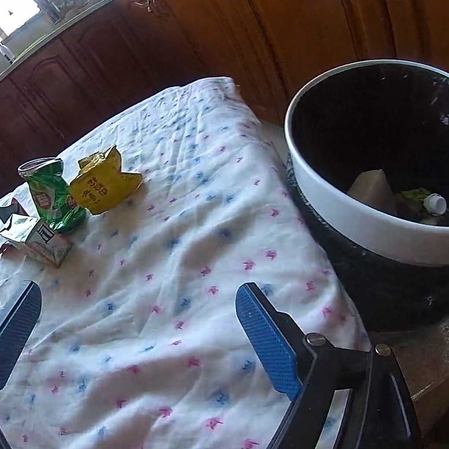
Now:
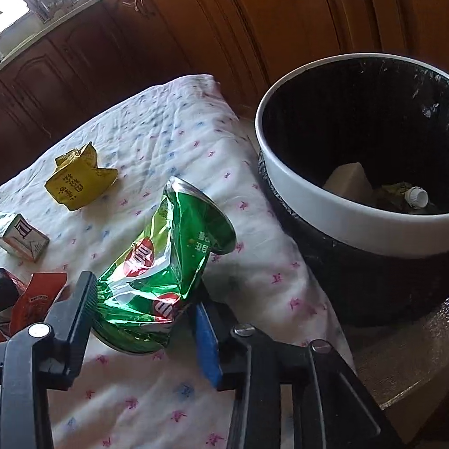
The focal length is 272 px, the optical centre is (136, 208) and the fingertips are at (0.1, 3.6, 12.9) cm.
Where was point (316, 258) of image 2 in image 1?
[343, 266]
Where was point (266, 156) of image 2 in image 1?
[296, 163]
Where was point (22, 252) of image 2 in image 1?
[45, 257]
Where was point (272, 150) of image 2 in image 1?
[302, 158]
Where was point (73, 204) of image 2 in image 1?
[96, 208]
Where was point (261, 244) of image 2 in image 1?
[293, 252]
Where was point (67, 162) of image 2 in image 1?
[91, 166]
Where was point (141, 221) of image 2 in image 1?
[170, 227]
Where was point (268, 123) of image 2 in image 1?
[296, 129]
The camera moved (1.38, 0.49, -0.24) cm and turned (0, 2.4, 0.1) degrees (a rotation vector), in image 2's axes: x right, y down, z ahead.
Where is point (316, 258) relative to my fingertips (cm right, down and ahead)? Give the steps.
Match in image 1: (343, 266)
Lens distortion: too large to triangulate
Depth by eye ≈ 13.4 cm
Right of the camera ≈ 10.7 cm
Down from the camera ≈ 3.0 cm
Offset = (right, down, depth) - fingertips = (10.7, 3.0, 13.4) - (0.1, 3.6, 12.9) = (10.6, -0.6, 0.5) cm
Between the fingers? no
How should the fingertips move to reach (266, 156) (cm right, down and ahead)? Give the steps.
Match in image 1: (296, 163)
Lens distortion: too large to triangulate
Depth by eye ≈ 15.2 cm
Right of the camera ≈ 8.0 cm
Down from the camera ≈ -3.2 cm
Offset = (right, down, depth) - fingertips = (8.0, -3.2, 15.2) - (0.1, 3.6, 12.9) = (7.9, -6.8, 2.3) cm
Between the fingers? no
